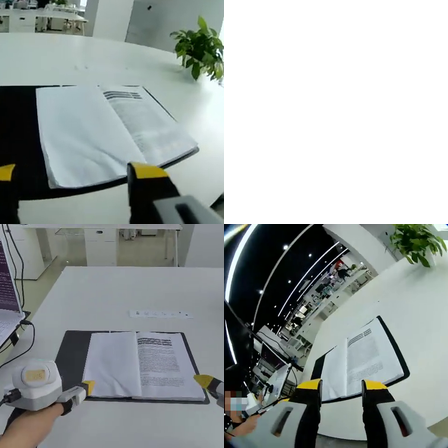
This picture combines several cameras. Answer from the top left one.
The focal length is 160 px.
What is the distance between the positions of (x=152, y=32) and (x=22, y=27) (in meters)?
2.54

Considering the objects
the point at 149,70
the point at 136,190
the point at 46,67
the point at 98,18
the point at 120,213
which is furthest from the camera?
the point at 98,18

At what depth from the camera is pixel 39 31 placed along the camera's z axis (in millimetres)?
3704

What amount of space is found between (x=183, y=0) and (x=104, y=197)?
10.732ft

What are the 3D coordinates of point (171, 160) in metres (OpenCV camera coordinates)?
(0.137, 0.108, 0.328)

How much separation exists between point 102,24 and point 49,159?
9.582ft

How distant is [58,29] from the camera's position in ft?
13.96

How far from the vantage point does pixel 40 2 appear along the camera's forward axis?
10.490 feet

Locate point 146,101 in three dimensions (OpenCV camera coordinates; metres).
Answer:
(0.107, -0.031, 0.488)

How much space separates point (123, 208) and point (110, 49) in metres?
0.86

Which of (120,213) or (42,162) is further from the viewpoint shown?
(42,162)

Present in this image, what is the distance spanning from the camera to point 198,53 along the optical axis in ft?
2.58

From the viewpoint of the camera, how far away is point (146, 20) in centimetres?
309.1

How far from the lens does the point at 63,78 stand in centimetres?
48.8

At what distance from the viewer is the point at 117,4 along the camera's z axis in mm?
2507

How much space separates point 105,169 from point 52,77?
0.34 metres

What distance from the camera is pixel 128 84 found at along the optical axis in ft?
1.89

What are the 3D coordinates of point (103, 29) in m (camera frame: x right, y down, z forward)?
(-0.113, -1.532, 2.704)

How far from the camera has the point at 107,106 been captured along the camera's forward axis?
41.2 centimetres

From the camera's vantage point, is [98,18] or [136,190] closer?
[136,190]

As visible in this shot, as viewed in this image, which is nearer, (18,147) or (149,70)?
(18,147)

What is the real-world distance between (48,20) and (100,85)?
15.462 ft

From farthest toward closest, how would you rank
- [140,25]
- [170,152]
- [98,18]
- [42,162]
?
[140,25] > [98,18] > [170,152] > [42,162]
